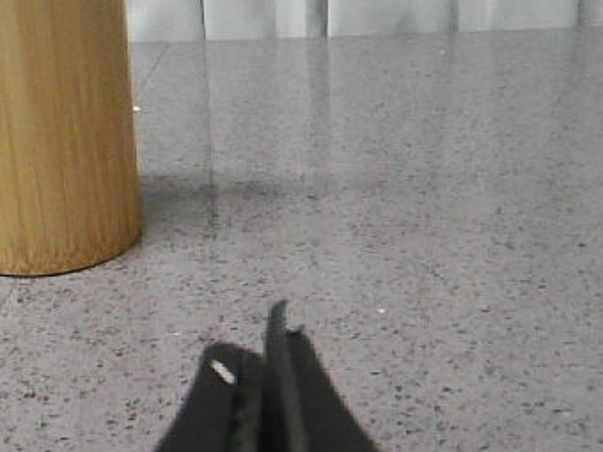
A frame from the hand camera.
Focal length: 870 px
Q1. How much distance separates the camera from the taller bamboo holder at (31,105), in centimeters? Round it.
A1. I'd estimate 33 centimeters.

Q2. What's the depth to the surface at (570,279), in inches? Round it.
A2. Somewhere near 14 inches.

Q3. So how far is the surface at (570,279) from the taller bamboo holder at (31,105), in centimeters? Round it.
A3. 22 centimeters or so.

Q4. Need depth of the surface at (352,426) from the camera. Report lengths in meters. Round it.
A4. Maybe 0.09 meters.

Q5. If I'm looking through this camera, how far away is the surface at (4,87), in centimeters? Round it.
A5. Roughly 33 centimeters.

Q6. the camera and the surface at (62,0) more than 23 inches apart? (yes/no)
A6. no

